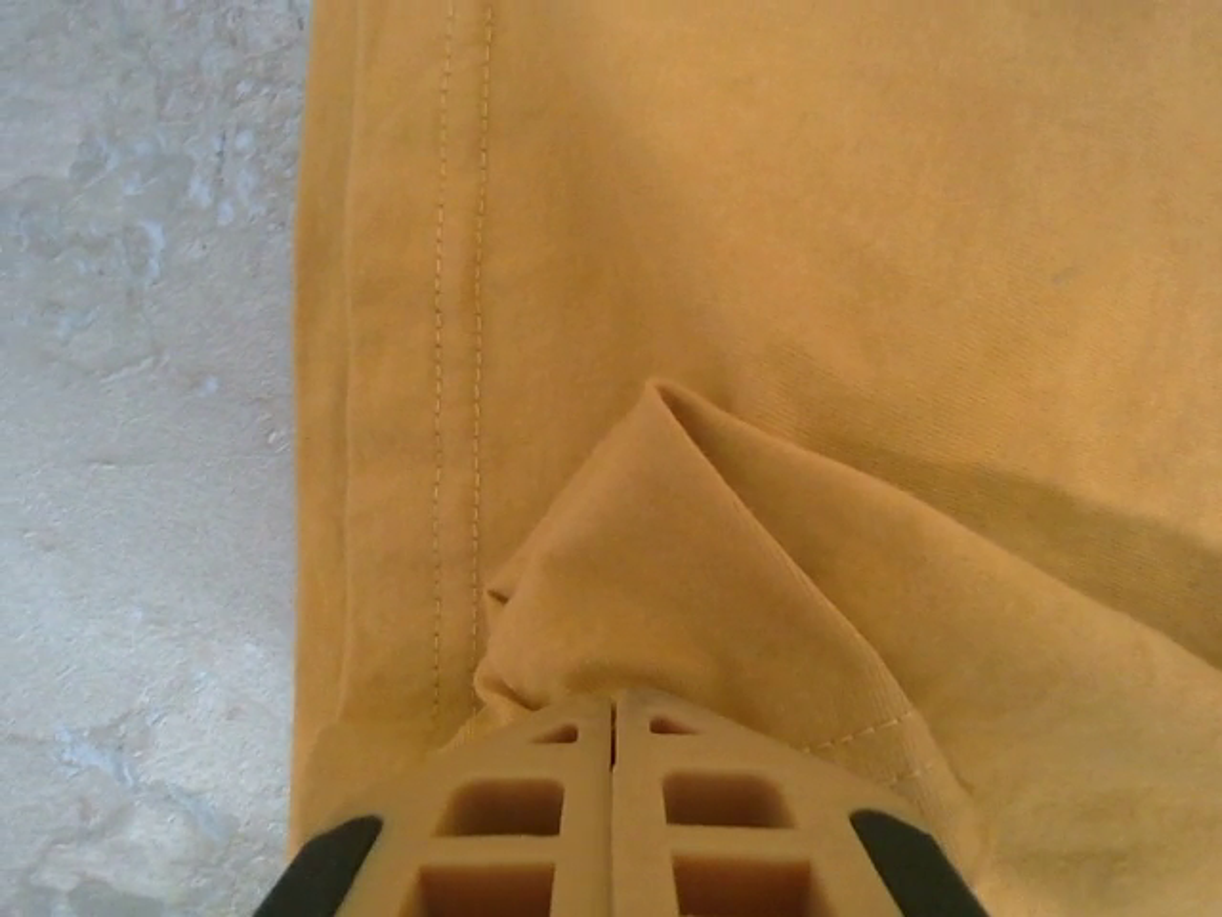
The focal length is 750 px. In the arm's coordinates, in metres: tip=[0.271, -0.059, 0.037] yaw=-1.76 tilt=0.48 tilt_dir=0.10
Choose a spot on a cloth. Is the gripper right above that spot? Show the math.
Cloth: at (760, 348)
Going straight down, the gripper lands at: (627, 680)
Error right in the picture ≈ 0.018 m
Error up in the picture ≈ 0.048 m
Picture right, in the arm's axes = (cos(yaw), sin(yaw)) = (cos(-1.76), sin(-1.76)) = (-0.188, -0.982)
Picture up, in the arm's axes = (-sin(yaw), cos(yaw)) = (0.982, -0.188)
Move = error right × picture right + error up × picture up = 0.018 × (-0.188, -0.982) + 0.048 × (0.982, -0.188) = (0.044, -0.027) m
Target = tip + move = (0.271, -0.059) + (0.044, -0.027) = (0.315, -0.086) m
Distance to move = √(0.044² + (-0.027)²) = 0.052 m
Lined up (within 0.02 m)? 0.052 ≥ 0.02, so no
